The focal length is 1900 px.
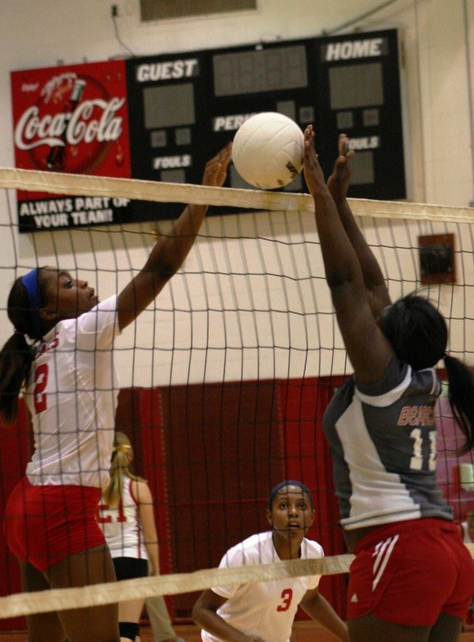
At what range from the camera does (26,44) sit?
754 inches

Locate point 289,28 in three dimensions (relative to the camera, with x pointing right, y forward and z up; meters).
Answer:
(0.51, 18.39, 2.83)

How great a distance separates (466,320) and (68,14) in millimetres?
5382

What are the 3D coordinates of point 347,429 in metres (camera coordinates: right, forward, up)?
(0.36, 6.18, -0.35)

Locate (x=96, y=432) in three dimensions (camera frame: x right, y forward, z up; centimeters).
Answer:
(-51, 699, -41)

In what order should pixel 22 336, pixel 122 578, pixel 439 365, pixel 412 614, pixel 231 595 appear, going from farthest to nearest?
pixel 439 365 → pixel 122 578 → pixel 231 595 → pixel 22 336 → pixel 412 614

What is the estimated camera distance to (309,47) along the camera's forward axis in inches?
694

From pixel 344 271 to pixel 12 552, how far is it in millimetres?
1862

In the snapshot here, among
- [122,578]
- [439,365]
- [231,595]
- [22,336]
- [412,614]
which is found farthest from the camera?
[439,365]

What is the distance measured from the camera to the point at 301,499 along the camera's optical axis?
31.4 feet

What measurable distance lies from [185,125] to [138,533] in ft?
23.9

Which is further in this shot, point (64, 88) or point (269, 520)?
point (64, 88)

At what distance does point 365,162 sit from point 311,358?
6.31 ft

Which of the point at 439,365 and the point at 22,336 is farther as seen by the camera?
the point at 439,365

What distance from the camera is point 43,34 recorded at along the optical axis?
19156 mm

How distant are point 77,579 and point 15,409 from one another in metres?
0.86

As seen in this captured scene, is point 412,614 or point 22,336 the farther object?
point 22,336

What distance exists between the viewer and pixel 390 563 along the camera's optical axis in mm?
5816

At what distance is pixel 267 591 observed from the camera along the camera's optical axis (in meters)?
9.02

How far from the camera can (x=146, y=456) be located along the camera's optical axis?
17.7 m

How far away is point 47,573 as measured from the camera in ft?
22.5

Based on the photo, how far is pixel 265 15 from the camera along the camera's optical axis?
18547mm

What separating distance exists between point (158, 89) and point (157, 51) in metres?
0.85
